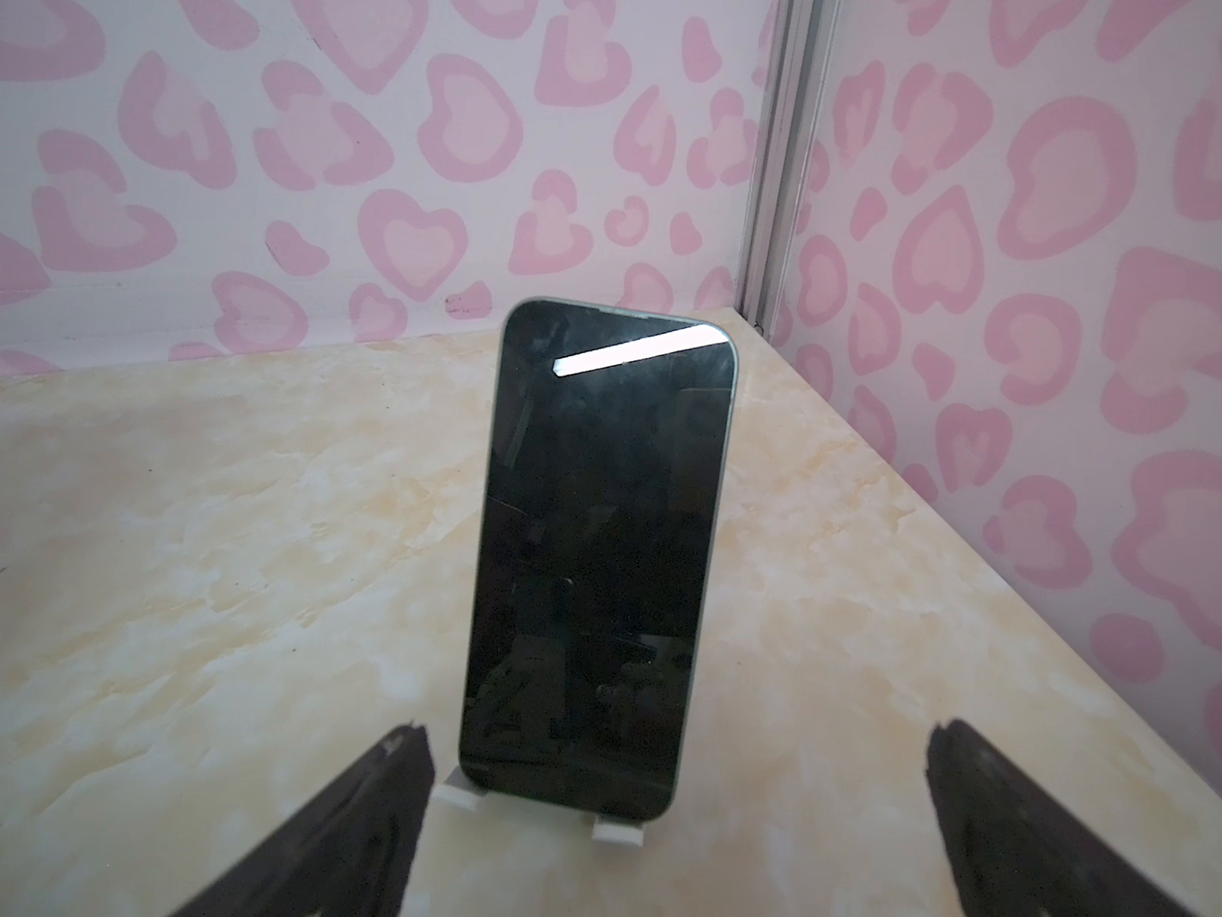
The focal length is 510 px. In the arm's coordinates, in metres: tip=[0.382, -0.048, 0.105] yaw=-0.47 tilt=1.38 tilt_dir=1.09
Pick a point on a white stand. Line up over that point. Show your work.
White stand: at (622, 832)
Spot straight below the gripper: (652, 913)
Error right in the image ~ -0.010 m
Error up in the image ~ 0.015 m
Image right, in the arm's axes = (cos(yaw), sin(yaw)) = (cos(-0.47), sin(-0.47)) = (0.892, -0.453)
Image up, in the arm's axes = (-sin(yaw), cos(yaw)) = (0.453, 0.892)
Move = error right * image right + error up * image up = -0.010 * (0.892, -0.453) + 0.015 * (0.453, 0.892) = (-0.002, 0.018) m
Target = tip + move = (0.382, -0.048) + (-0.002, 0.018) = (0.380, -0.030) m
Length of the move = sqrt((-0.002)**2 + 0.018**2) = 0.018 m
Lined up to begin with (within 0.02 m)? 0.018 < 0.02, so yes
